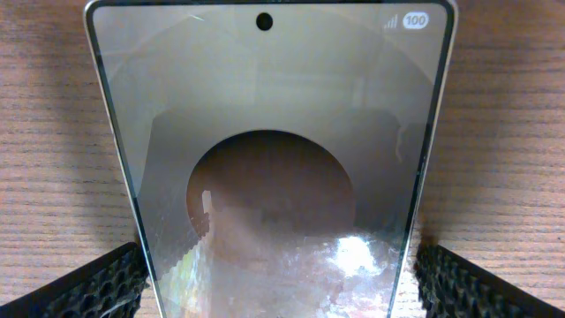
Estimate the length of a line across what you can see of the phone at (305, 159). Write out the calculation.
Actual size ≈ 8.0 cm
Opposite edges: (120, 159), (427, 159)
Apparent size = 427 - 120 = 307 px
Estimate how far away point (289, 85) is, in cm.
6.6
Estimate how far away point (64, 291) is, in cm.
6.3
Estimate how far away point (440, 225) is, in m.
0.091
